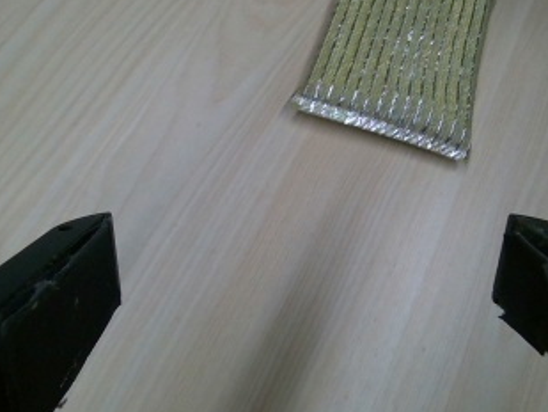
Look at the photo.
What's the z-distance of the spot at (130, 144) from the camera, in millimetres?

Approx. 196 millimeters.

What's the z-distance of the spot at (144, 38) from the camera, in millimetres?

Approx. 218 millimeters.

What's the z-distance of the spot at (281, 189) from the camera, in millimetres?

Approx. 193 millimeters.

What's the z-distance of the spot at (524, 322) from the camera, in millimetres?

Approx. 81 millimeters.

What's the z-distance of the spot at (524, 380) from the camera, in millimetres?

Approx. 169 millimeters.

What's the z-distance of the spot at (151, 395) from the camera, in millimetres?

Approx. 160 millimeters.

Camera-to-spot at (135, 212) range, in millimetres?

Approx. 185 millimeters.

